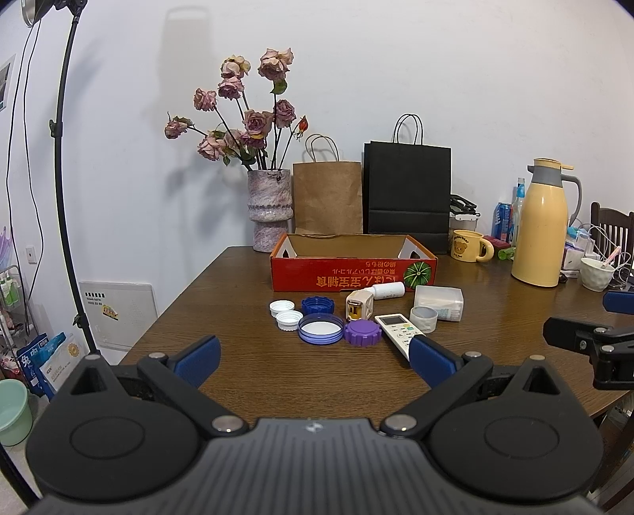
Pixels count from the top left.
Moving the beige charger only sideways to close the gap with the yellow thermos, does it go right or left?
(1) left
(2) right
Answer: 2
In standard image pixel coordinates, would the check x(the yellow thermos) > x(the purple cap at (363,333)) pass?
(1) yes
(2) no
Answer: 1
Suppose a fan blew on the yellow mug from the side that faces the centre of the picture. Which way would it get pushed, left or right?
(1) left
(2) right
Answer: 2
Seen from the camera, is the motion right or left when the hand shifts sideways from where the dark blue cap at (317,305) is to where the yellow mug is?
(1) right
(2) left
Answer: 1
